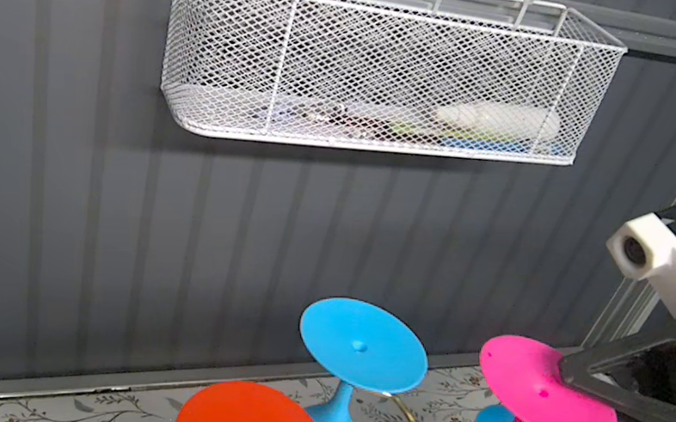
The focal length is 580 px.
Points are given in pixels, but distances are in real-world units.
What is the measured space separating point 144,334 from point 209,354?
97mm

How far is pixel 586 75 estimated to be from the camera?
56.9 centimetres

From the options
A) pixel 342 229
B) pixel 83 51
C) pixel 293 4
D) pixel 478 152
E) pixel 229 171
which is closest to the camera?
pixel 293 4

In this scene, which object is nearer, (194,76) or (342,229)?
(194,76)

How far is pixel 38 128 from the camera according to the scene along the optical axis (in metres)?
0.493

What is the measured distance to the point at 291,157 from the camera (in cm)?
63.3

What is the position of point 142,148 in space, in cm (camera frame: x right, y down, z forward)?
(-19.7, -5.9, 54.9)

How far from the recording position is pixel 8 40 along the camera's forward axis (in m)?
0.445

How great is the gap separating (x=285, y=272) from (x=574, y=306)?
1.667 ft

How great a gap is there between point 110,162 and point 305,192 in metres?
0.224

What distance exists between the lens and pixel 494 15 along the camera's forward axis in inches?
24.35

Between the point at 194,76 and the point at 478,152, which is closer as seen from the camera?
the point at 194,76

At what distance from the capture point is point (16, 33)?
44.5 centimetres

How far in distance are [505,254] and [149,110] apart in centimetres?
54.0

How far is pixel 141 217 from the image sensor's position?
0.589 metres

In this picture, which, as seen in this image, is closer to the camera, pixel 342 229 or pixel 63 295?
pixel 63 295

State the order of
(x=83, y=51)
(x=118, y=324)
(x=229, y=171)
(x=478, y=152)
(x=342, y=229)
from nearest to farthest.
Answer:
(x=83, y=51) → (x=478, y=152) → (x=229, y=171) → (x=118, y=324) → (x=342, y=229)

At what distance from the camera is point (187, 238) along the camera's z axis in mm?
629

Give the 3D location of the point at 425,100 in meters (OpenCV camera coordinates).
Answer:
(0.065, -0.084, 0.503)

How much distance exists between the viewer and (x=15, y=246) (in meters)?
0.540

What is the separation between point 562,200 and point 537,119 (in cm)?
30.3

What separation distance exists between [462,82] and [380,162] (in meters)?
0.192

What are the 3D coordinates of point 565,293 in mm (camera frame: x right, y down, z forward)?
(325, 116, 966)
